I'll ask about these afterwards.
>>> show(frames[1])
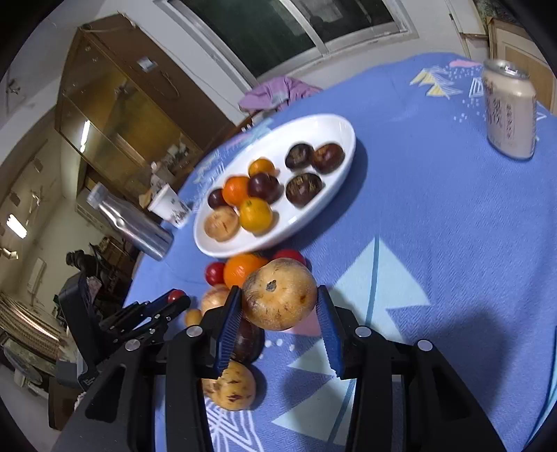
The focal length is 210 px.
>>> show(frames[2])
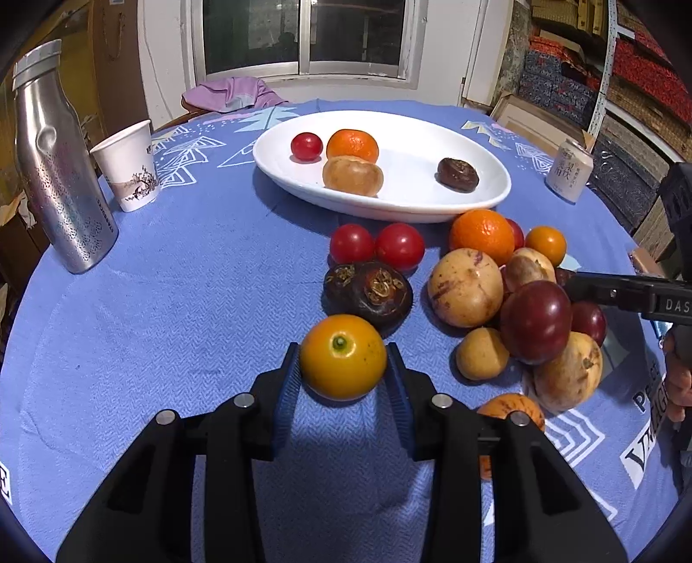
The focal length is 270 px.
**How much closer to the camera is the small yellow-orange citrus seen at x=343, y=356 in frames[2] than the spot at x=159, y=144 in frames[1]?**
121.4 cm

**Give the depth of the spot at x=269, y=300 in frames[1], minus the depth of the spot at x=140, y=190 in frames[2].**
-9.4 cm

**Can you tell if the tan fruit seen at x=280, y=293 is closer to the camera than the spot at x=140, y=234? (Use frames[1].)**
yes

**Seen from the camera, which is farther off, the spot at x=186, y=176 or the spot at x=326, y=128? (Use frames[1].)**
the spot at x=186, y=176

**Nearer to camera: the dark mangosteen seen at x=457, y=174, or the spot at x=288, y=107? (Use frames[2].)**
the dark mangosteen seen at x=457, y=174

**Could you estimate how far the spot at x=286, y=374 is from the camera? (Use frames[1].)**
approx. 14.3 cm

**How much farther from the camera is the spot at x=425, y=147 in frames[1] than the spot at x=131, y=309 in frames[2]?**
4.4 cm

